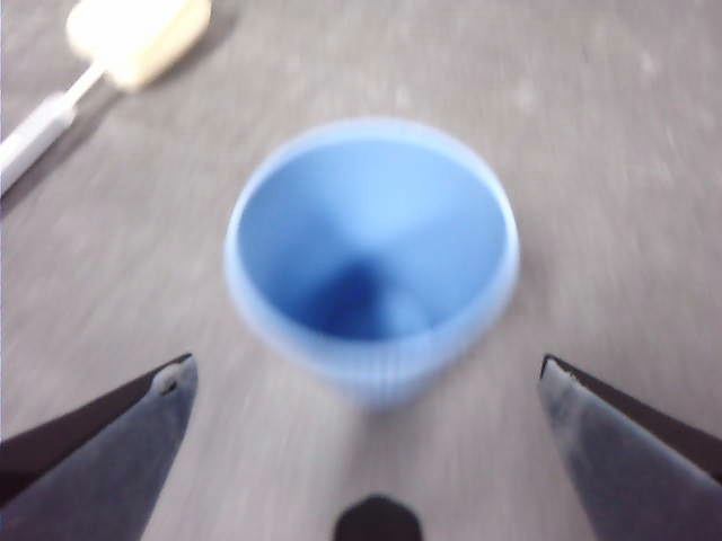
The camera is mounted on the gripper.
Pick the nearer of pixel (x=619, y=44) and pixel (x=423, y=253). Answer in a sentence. Between pixel (x=619, y=44) and pixel (x=423, y=253), the one that comes first in depth is pixel (x=423, y=253).
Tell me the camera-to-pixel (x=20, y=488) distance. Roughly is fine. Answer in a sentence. The camera sees pixel (x=20, y=488) at a depth of 6 centimetres.
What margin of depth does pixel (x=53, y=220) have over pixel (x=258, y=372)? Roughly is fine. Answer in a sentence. Along the optical axis, pixel (x=53, y=220) is offset behind pixel (x=258, y=372) by 4 centimetres.
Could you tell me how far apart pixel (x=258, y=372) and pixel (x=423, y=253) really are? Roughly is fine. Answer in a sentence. The distance of pixel (x=258, y=372) from pixel (x=423, y=253) is about 10 centimetres.
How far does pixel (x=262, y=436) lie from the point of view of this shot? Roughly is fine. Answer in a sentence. Pixel (x=262, y=436) is at a depth of 22 centimetres.
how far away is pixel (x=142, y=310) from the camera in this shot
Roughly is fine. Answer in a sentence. Pixel (x=142, y=310) appears at a camera distance of 25 centimetres.
